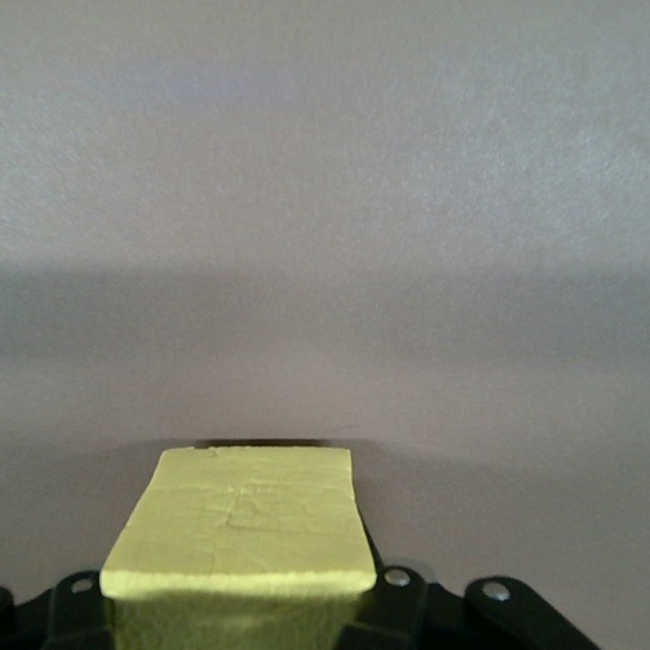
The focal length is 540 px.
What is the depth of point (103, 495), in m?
0.180
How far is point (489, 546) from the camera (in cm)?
18.2
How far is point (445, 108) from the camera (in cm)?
15.8
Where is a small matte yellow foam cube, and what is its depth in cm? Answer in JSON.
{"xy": [240, 561], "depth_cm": 11.4}
